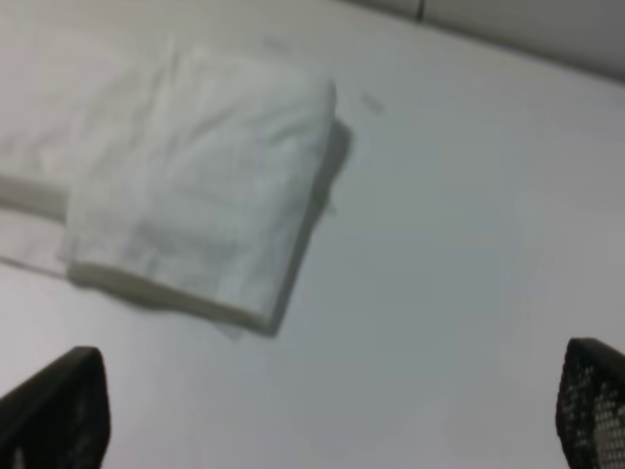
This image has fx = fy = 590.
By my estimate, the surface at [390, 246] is 44 cm from the camera.
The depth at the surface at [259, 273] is 39 cm.
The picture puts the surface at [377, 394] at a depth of 38 cm.
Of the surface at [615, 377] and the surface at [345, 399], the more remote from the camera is the surface at [345, 399].
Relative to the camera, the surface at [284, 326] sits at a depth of 40 cm.
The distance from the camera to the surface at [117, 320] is 40 cm.
